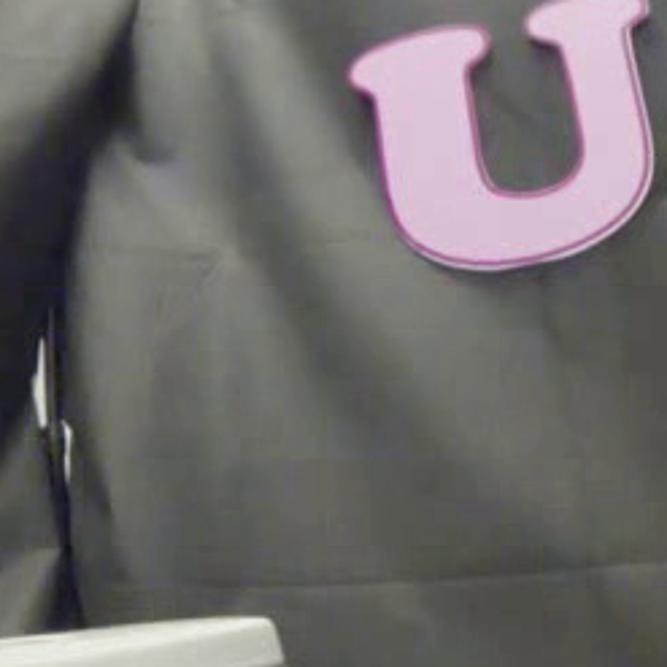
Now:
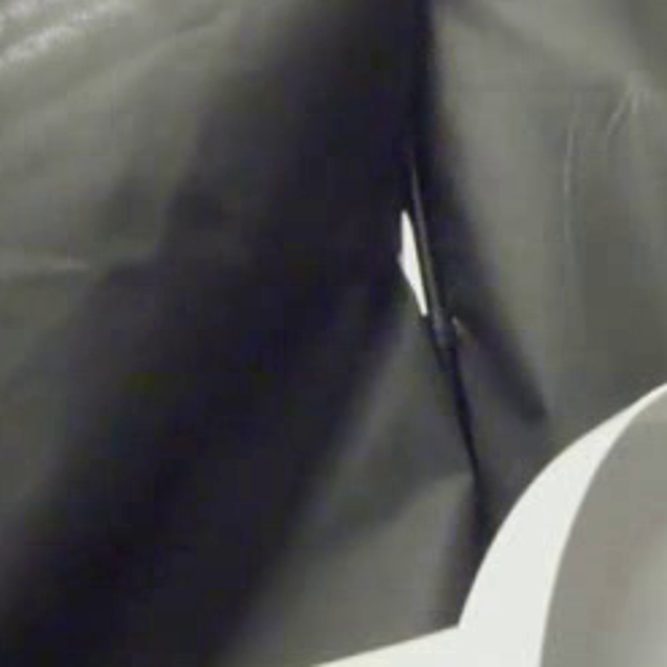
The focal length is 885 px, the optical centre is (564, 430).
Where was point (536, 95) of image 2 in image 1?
[150, 259]
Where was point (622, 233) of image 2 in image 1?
[193, 377]
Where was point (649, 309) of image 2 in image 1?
[200, 441]
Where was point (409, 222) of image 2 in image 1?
[43, 349]
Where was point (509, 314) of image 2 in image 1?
[98, 433]
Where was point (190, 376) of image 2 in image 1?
out of view
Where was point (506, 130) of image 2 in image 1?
[123, 283]
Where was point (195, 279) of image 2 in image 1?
out of view
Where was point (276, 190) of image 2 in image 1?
out of view
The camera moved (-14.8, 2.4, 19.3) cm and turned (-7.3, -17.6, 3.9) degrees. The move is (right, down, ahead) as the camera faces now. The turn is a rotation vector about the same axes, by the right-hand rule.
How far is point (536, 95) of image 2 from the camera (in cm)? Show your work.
In image 1: (150, 259)
Lens distortion: too large to triangulate
Estimated depth ≈ 67.2 cm
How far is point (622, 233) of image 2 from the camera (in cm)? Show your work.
In image 1: (193, 377)
Lens distortion: too large to triangulate
Estimated depth ≈ 65.1 cm
